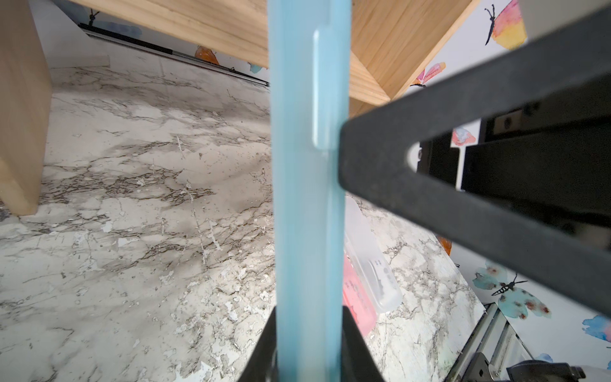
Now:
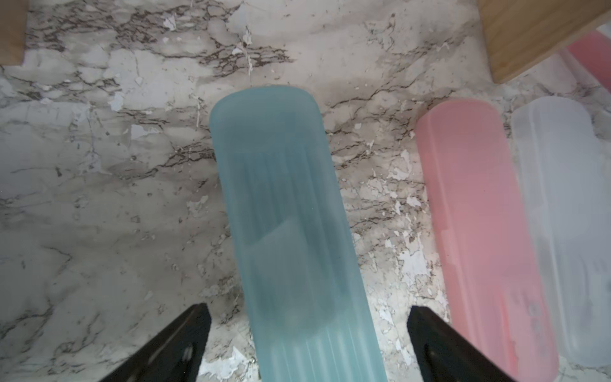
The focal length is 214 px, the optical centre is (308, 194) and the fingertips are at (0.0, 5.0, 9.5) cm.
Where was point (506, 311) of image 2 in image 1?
[344, 291]
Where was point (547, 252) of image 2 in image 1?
[356, 261]
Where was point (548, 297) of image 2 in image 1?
[362, 282]
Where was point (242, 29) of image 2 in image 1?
[185, 181]
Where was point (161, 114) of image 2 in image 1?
[138, 229]
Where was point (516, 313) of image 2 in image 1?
[349, 290]
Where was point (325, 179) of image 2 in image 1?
[243, 249]
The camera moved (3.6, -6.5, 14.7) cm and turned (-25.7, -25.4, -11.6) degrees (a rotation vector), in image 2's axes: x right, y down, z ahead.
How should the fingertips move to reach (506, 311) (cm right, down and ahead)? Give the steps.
Match in image 1: (344, 291)
Lens distortion: small
Corrected for the turn = (344, 291) rotated by (25.7, 25.4, 11.6) degrees = (434, 211)
Disparity in y = 211 - 311 = -100 px
Pixels from centre = 211 - 194 = 17 px
Depth = (focal length × move down - pixels from centre × move ahead) / disparity = (214 × (-6.5) - 17 × 14.7) / (-100) = (-1391 - 249.9) / (-100) = -1640.9 / (-100) = 16.4 cm
Right of the camera ≈ 15.2 cm
Down from the camera ≈ 8.4 cm
Offset = (right, down, depth) - fingertips = (15.2, 8.4, 16.4) - (0.0, 5.0, 9.5) = (15.2, 3.4, 6.9) cm
Is that point where the fingertips would close? no
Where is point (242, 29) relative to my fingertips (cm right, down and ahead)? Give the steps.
Match in image 1: (185, 181)
Lens distortion: small
Corrected for the turn = (185, 181) rotated by (25.7, 25.4, 11.6) degrees = (298, 67)
Disparity in x = 298 - 242 = 56 px
Pixels from centre = 298 - 308 = -10 px
Depth = (focal length × move right - pixels from centre × move ahead) / disparity = (214 × 3.6 - (-10) × 14.7) / 56 = (770.4 - (-147)) / 56 = 917.4 / 56 = 16.4 cm
Right of the camera ≈ -5.0 cm
Down from the camera ≈ -11.9 cm
Offset = (right, down, depth) - fingertips = (-5.0, -11.9, 16.4) - (0.0, 5.0, 9.5) = (-5.0, -16.9, 6.9) cm
Is that point where the fingertips would close? no
